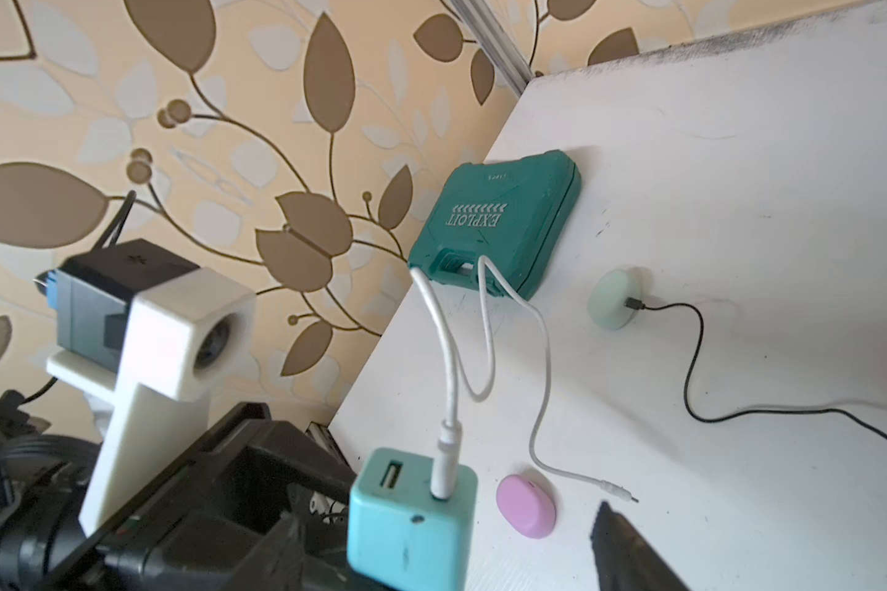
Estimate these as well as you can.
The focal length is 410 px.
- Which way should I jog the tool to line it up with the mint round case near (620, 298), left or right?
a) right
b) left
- a
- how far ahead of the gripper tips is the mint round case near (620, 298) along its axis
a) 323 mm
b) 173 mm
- a
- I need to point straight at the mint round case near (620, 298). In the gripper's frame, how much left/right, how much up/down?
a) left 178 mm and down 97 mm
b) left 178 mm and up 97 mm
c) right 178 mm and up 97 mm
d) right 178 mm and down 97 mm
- d
